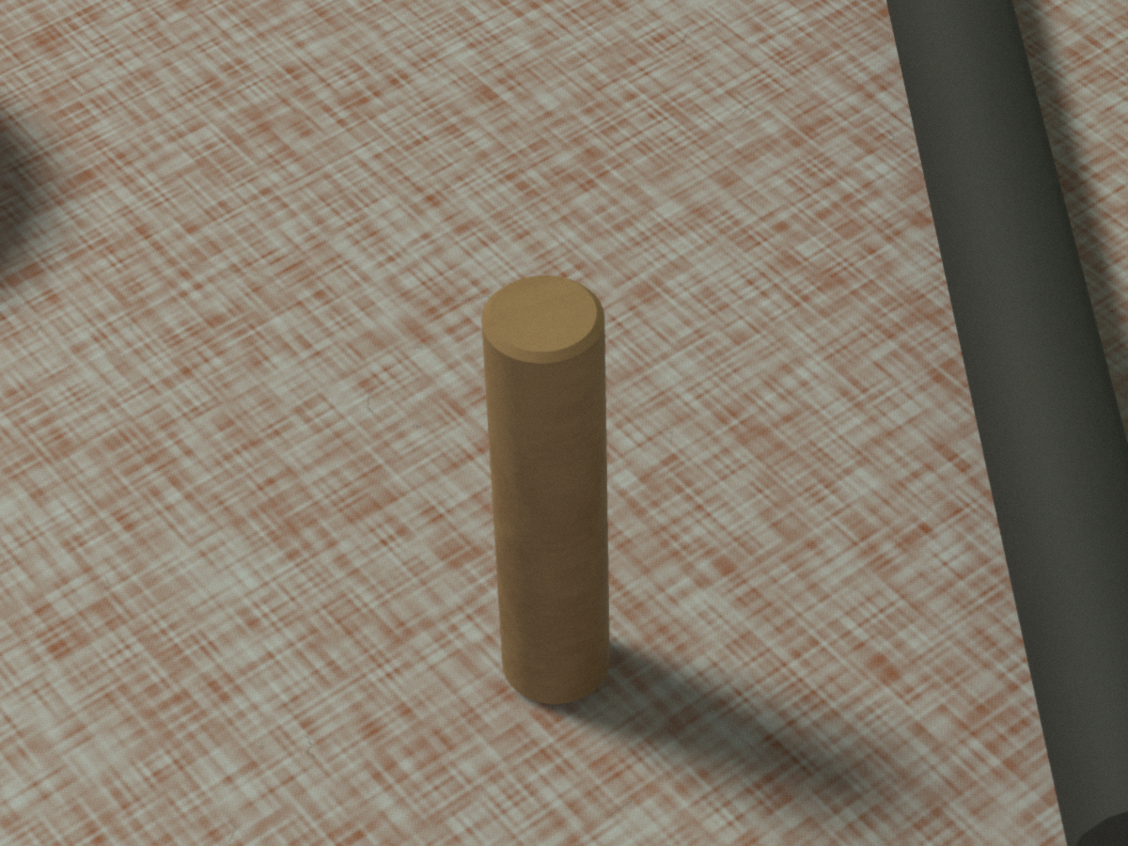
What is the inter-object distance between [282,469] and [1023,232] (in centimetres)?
14.0

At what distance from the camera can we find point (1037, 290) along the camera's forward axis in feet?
1.664

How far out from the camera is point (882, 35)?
1.951 ft

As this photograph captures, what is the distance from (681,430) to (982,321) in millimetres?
58

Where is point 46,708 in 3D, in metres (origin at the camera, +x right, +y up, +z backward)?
(-0.087, -0.048, -0.481)

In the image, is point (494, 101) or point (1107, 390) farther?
point (494, 101)

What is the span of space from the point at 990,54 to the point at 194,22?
168mm

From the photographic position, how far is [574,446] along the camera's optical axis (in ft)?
1.419

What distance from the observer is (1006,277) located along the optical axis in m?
0.511

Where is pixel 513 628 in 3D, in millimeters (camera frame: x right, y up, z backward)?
(-8, -34, -467)

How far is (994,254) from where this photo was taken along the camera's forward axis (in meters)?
0.516

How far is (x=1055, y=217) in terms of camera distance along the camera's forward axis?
0.523m

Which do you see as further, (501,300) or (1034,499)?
(1034,499)

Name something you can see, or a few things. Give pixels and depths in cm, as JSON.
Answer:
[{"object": "cylinder", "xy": [549, 484], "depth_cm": 43.7}]

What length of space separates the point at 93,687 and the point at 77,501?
0.139 ft

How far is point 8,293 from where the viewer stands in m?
0.548

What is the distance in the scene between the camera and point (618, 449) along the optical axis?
518 millimetres

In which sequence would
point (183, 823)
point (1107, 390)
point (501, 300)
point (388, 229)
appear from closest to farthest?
point (501, 300) < point (183, 823) < point (1107, 390) < point (388, 229)
